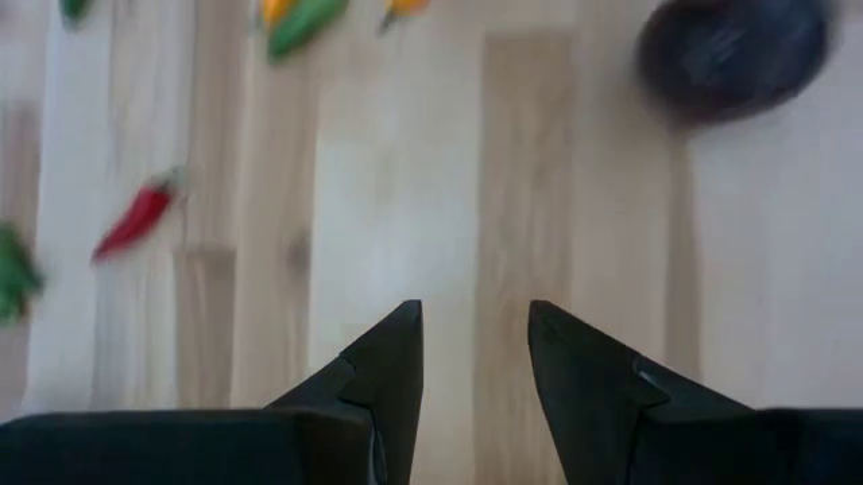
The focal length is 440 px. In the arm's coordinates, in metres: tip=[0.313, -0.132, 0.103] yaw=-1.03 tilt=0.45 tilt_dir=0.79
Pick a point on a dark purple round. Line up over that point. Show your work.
Dark purple round: pixel (735, 54)
Spot straight below the gripper: (484, 304)
Gap right in the image ~ 0.092 m
Gap up in the image ~ 0.091 m
Image right, in the arm's axes = (cos(yaw), sin(yaw)) = (cos(-1.03), sin(-1.03)) = (0.515, -0.857)
Image up, in the arm's axes = (-sin(yaw), cos(yaw)) = (0.857, 0.515)
Move = gap right * image right + gap up * image up = 0.092 * (0.515, -0.857) + 0.091 * (0.857, 0.515) = (0.125, -0.032) m
New position = tip + move = (0.313, -0.132) + (0.125, -0.032) = (0.438, -0.164) m
Length of the move = sqrt(0.125**2 + (-0.032)**2) = 0.129 m
Lined up before moving (within 0.02 m)? 0.129 >= 0.02, so no
